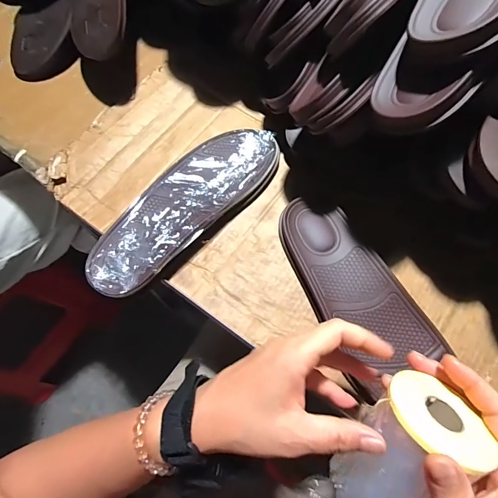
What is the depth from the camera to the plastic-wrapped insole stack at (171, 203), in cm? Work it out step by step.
Edge pixels: (91, 286), (272, 133)
Physical span across the line of sight ≈ 28.5 cm
Apparent span = √((272 − 91)² + (286 − 133)²) = 237 px
Focal length ≈ 340 px
Depth = focal length × physical span ÷ apparent span = 340 × 28.5 ÷ 237 = 40.9 cm
